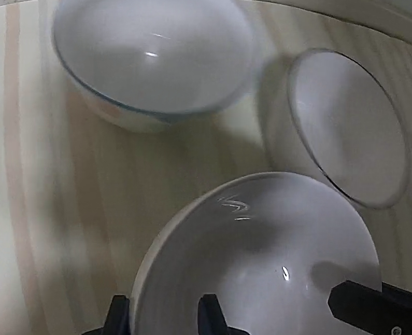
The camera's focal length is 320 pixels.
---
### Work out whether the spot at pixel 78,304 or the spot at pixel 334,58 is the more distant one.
spot at pixel 334,58

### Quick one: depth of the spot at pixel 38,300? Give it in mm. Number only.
158

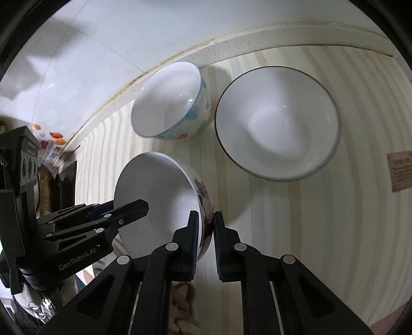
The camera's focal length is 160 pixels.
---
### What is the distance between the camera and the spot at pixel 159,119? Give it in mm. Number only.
235

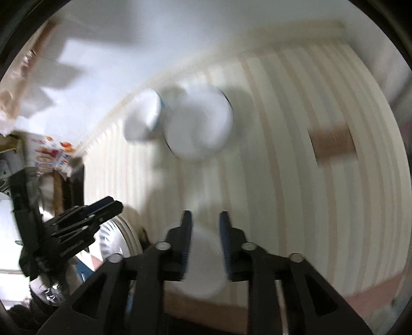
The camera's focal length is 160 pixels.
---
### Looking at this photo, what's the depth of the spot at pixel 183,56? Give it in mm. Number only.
249

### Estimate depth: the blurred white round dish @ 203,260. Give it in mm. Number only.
243

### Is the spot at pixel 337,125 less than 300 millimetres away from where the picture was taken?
yes

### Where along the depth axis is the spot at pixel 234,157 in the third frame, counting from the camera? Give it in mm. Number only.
240

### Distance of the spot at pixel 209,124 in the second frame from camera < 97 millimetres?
no

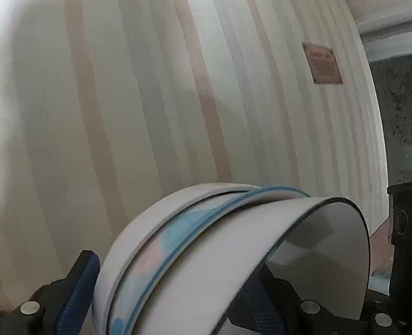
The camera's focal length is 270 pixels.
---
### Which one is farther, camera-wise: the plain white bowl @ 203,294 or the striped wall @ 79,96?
striped wall

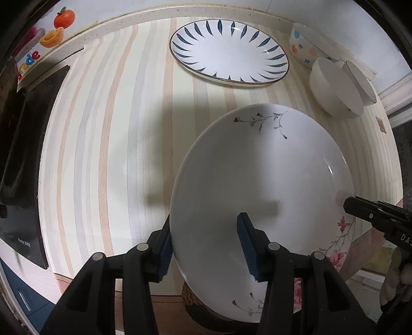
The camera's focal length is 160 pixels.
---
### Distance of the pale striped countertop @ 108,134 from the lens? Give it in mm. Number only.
167

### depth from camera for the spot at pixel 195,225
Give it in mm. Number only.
115

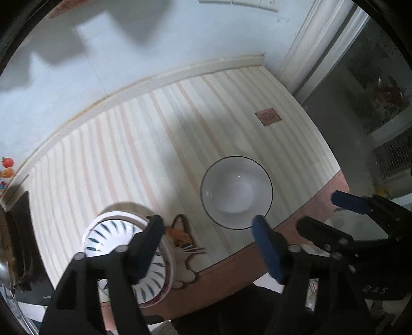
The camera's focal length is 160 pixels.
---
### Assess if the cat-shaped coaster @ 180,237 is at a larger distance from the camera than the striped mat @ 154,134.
no

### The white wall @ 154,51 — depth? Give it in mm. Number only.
277

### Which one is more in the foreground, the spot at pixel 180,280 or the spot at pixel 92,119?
spot at pixel 180,280

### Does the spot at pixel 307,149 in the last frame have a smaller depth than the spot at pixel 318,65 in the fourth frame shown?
no

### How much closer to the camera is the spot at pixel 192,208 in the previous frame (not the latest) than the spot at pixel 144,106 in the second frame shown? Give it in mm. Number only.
86

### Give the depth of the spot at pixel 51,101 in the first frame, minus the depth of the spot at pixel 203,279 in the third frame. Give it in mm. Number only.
-40

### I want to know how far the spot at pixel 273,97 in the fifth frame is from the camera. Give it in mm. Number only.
195

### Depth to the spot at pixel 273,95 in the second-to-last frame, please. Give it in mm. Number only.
196

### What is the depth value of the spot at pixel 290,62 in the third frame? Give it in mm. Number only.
203

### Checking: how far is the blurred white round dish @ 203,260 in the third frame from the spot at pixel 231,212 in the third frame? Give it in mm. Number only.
98

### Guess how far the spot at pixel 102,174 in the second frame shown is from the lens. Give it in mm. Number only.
320

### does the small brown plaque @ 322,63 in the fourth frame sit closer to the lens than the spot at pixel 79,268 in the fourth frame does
no

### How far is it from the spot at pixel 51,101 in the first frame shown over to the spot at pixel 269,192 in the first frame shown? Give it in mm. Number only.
157

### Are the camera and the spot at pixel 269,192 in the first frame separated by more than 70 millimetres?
yes

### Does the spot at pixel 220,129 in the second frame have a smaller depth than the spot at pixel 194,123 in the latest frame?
yes

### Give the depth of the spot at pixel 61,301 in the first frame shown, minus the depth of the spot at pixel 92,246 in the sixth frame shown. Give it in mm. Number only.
-74

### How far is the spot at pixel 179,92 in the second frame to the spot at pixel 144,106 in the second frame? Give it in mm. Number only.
63

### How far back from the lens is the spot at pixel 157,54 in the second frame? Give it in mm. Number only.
198

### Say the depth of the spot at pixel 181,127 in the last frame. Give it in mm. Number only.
360

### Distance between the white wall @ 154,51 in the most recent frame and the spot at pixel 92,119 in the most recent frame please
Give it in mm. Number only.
250

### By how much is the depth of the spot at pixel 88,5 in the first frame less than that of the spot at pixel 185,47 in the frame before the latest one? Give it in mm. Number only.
30

